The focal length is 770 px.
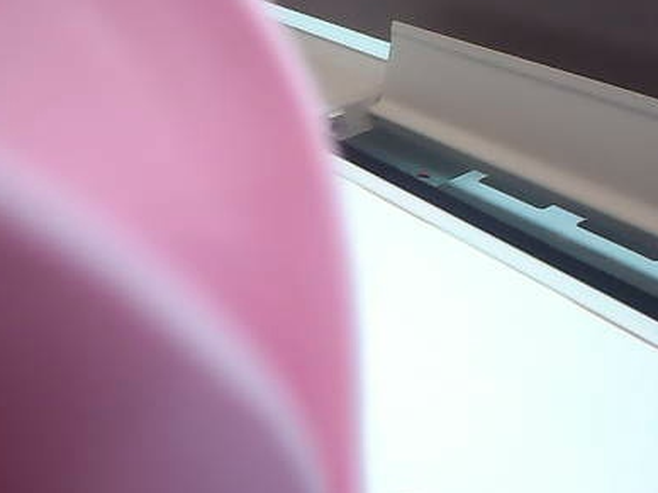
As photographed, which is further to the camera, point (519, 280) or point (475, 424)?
point (519, 280)

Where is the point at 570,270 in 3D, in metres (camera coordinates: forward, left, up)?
(0.381, -0.116, -0.011)

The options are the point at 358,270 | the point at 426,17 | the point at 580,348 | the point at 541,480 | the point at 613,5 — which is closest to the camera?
the point at 541,480

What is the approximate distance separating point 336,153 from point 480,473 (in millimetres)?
268

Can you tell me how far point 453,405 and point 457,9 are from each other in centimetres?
34.3

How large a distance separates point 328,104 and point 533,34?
0.488 ft

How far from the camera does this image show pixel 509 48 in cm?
53.0

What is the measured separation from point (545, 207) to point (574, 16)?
134mm

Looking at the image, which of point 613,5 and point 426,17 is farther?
point 426,17

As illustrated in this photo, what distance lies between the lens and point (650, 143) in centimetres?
41.8

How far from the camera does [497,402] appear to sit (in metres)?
0.306

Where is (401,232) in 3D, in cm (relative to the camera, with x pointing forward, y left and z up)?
(41.4, -3.8, 0.7)

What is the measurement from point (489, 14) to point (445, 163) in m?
0.125

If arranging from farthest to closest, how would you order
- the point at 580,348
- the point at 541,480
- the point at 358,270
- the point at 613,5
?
the point at 613,5 > the point at 358,270 > the point at 580,348 > the point at 541,480

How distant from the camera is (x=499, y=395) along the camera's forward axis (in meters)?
0.309

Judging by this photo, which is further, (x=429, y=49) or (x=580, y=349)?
(x=429, y=49)

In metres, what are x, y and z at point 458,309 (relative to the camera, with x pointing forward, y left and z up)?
(0.357, -0.059, -0.029)

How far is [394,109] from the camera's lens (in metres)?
0.555

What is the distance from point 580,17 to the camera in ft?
1.575

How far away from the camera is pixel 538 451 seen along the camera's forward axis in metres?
0.284

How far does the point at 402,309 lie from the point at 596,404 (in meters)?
0.092

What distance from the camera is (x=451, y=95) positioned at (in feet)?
1.697

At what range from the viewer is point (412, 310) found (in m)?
0.356
